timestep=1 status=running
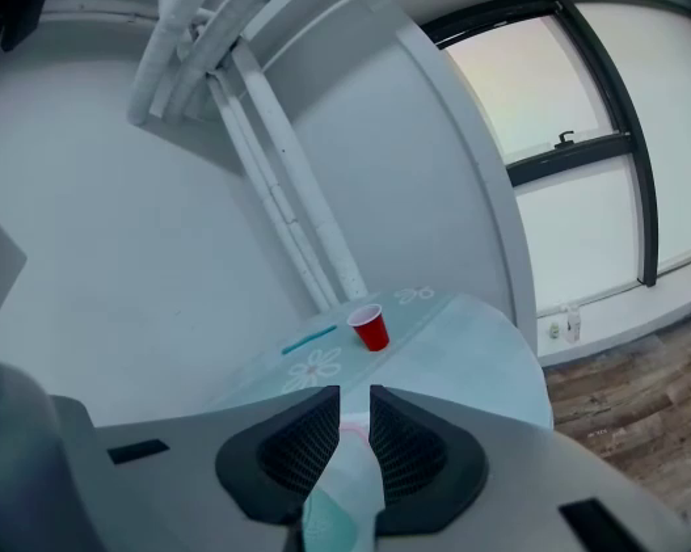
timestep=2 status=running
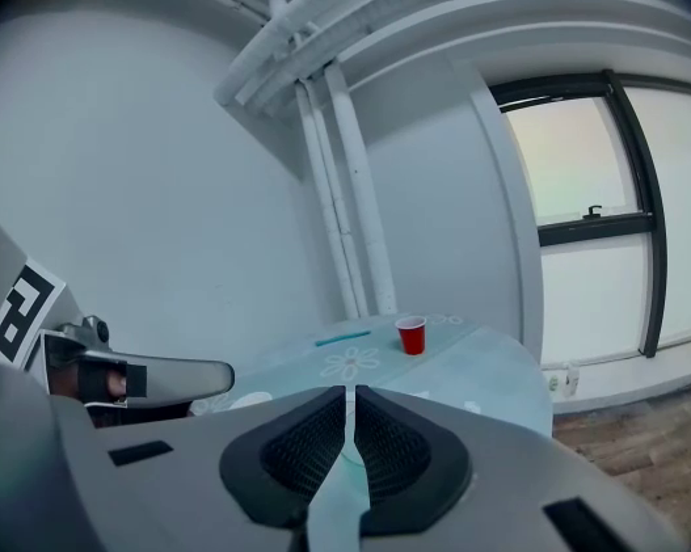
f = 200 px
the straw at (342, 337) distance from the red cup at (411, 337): 27.9 cm
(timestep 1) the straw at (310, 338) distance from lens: 57.8 cm
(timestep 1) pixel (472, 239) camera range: 68.1 cm
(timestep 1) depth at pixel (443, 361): 26.8 cm
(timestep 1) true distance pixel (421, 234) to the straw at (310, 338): 57.3 cm
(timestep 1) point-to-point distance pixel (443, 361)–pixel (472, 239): 60.0 cm
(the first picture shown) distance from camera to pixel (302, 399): 8.7 cm
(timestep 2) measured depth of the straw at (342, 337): 64.6 cm
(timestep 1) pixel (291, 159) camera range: 63.8 cm
